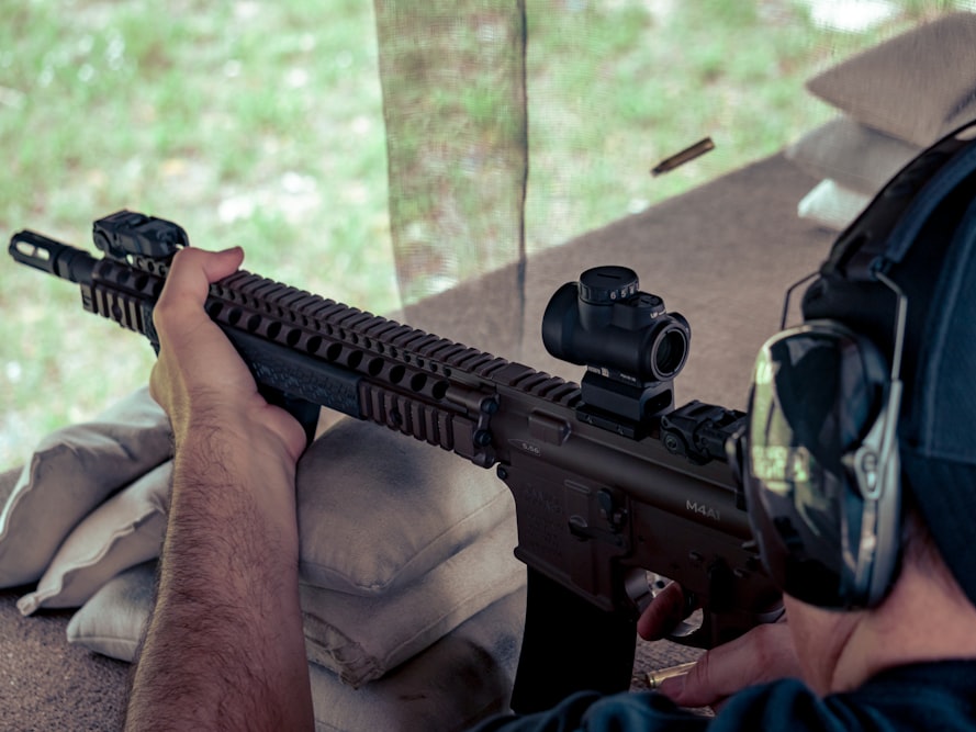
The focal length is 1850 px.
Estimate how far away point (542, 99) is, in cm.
128.5
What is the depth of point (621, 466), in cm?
91.7
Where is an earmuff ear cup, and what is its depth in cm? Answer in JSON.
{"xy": [821, 465], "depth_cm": 69.5}
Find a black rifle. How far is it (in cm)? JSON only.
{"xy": [514, 419], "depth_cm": 96.7}
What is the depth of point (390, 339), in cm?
104.2
